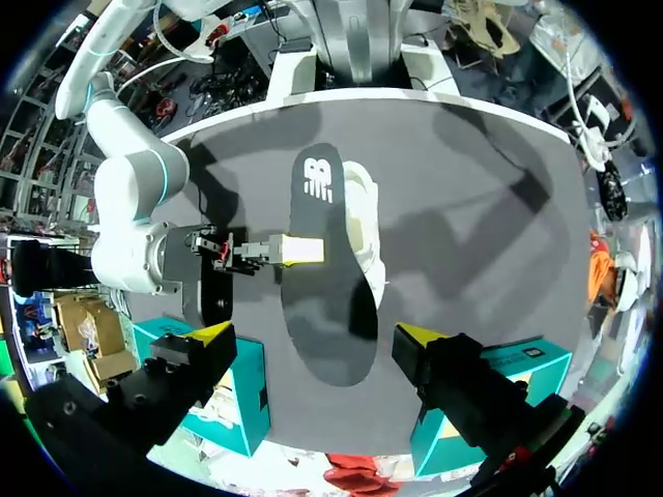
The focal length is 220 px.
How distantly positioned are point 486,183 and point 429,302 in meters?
0.308

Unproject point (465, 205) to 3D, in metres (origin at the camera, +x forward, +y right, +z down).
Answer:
(0.401, 0.313, -0.089)

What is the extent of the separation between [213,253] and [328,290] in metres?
0.114

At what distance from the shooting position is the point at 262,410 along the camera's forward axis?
426 mm

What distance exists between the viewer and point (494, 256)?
38.1 cm

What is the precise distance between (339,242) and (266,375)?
0.443m

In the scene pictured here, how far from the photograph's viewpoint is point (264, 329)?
0.475 metres

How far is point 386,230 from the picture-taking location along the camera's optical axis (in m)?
0.435

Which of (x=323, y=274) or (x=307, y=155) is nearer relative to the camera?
(x=323, y=274)

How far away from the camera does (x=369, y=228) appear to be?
34.7cm

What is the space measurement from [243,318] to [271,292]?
104 millimetres

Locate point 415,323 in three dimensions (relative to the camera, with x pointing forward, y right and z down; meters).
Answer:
(0.412, 0.196, 0.162)

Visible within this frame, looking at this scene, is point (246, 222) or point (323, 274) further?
point (246, 222)

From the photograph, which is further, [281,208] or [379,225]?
[281,208]

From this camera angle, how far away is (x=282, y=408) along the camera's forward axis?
1.493 feet

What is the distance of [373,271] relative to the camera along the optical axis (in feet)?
1.209

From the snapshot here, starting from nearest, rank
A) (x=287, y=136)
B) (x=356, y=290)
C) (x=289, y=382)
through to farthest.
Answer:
(x=356, y=290)
(x=289, y=382)
(x=287, y=136)

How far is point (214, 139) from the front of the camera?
0.545m

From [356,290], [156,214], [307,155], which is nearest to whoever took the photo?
[356,290]

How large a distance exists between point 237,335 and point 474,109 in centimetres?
86.8

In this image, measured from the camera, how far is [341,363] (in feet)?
0.618

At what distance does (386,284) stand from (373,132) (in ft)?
1.126

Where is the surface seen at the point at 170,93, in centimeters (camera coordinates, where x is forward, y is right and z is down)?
(167.8, -184.4, -185.4)
